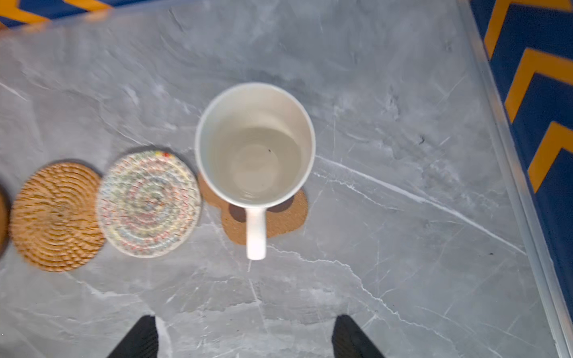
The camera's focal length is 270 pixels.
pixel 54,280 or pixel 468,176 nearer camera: Pixel 54,280.
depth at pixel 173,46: 30.0cm.
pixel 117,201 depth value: 25.9cm.
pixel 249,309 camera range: 27.1cm.
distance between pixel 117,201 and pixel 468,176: 36.9cm.
